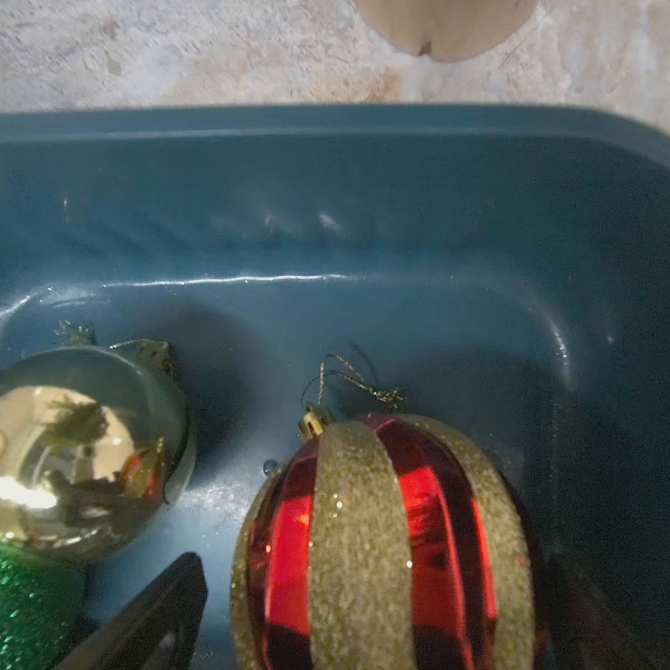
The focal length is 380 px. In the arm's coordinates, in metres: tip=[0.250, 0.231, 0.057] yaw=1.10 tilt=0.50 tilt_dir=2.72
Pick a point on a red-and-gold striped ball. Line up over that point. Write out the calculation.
Red-and-gold striped ball: pixel (383, 559)
Where the gripper would land: (374, 569)
Error right in the image ≈ 0.002 m
Error up in the image ≈ 0.012 m
Image right, in the arm's axes = (cos(yaw), sin(yaw)) = (cos(1.10), sin(1.10)) = (0.454, 0.891)
Image up, in the arm's axes = (-sin(yaw), cos(yaw)) = (-0.891, 0.454)
Move = error right · image right + error up · image up = 0.002 · (0.454, 0.891) + 0.012 · (-0.891, 0.454) = (-0.010, 0.007) m
New position = tip + move = (0.250, 0.231) + (-0.010, 0.007) = (0.240, 0.238) m
Length of the move = √((-0.010)² + 0.007²) = 0.012 m
Lined up already (within 0.02 m)? 0.012 < 0.02, so yes
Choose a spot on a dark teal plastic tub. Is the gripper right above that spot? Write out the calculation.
Dark teal plastic tub: pixel (551, 275)
Where the gripper would land: (374, 569)
Error right in the image ≈ 0.057 m
Error up in the image ≈ 0.076 m
Image right, in the arm's axes = (cos(yaw), sin(yaw)) = (cos(1.10), sin(1.10)) = (0.454, 0.891)
Image up, in the arm's axes = (-sin(yaw), cos(yaw)) = (-0.891, 0.454)
Move = error right · image right + error up · image up = 0.057 · (0.454, 0.891) + 0.076 · (-0.891, 0.454) = (-0.042, 0.085) m
New position = tip + move = (0.250, 0.231) + (-0.042, 0.085) = (0.208, 0.316) m
Length of the move = √((-0.042)² + 0.085²) = 0.095 m
Lined up (within 0.02 m)? 0.095 ≥ 0.02, so no
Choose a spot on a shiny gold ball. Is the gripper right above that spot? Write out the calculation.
Shiny gold ball: pixel (67, 459)
Where the gripper would land: (374, 569)
Error right in the image ≈ -0.081 m
Error up in the image ≈ 0.025 m
Image right, in the arm's axes = (cos(yaw), sin(yaw)) = (cos(1.10), sin(1.10)) = (0.454, 0.891)
Image up, in the arm's axes = (-sin(yaw), cos(yaw)) = (-0.891, 0.454)
Move = error right · image right + error up · image up = -0.081 · (0.454, 0.891) + 0.025 · (-0.891, 0.454) = (-0.059, -0.061) m
New position = tip + move = (0.250, 0.231) + (-0.059, -0.061) = (0.191, 0.170) m
Length of the move = √((-0.059)² + (-0.061)²) = 0.085 m
Lined up (within 0.02 m)? 0.085 ≥ 0.02, so no
